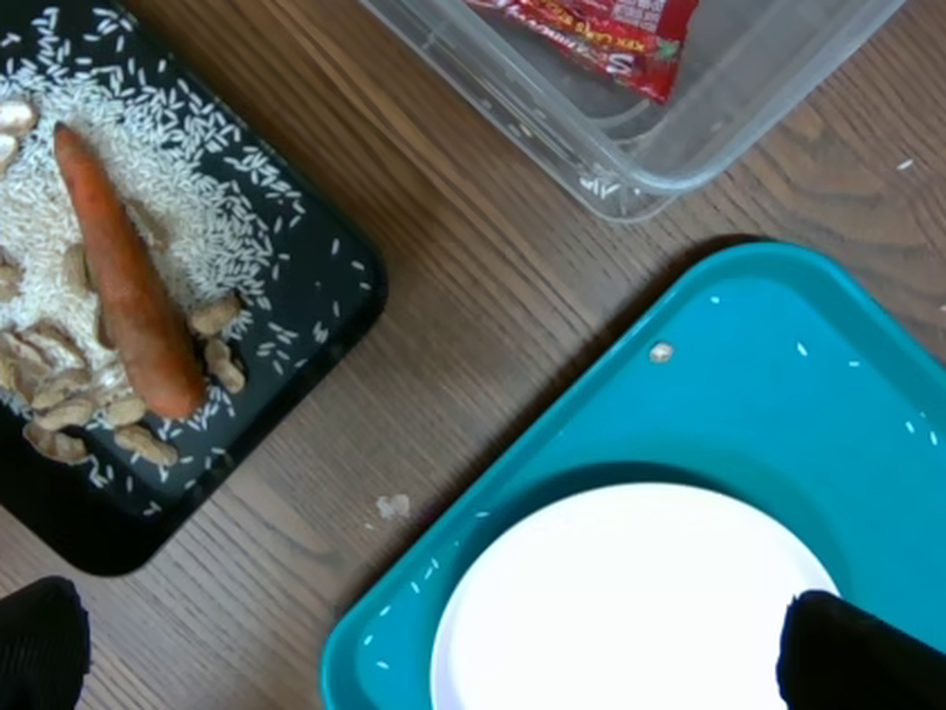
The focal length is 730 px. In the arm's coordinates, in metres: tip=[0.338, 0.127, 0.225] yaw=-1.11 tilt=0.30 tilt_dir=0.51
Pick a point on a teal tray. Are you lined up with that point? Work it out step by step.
Teal tray: pixel (801, 414)
Where the gripper would land: (443, 357)
Error right in the picture ≈ 0.157 m
Error up in the picture ≈ -0.022 m
Picture right, in the arm's axes = (cos(yaw), sin(yaw)) = (cos(-1.11), sin(-1.11)) = (0.445, -0.896)
Picture up, in the arm's axes = (-sin(yaw), cos(yaw)) = (0.896, 0.445)
Move = error right · picture right + error up · picture up = 0.157 · (0.445, -0.896) + (-0.022) · (0.896, 0.445) = (0.050, -0.150) m
New position = tip + move = (0.338, 0.127) + (0.050, -0.150) = (0.388, -0.023) m
Length of the move = √(0.050² + (-0.150)²) = 0.158 m
Lined up (within 0.02 m)? 0.158 ≥ 0.02, so no
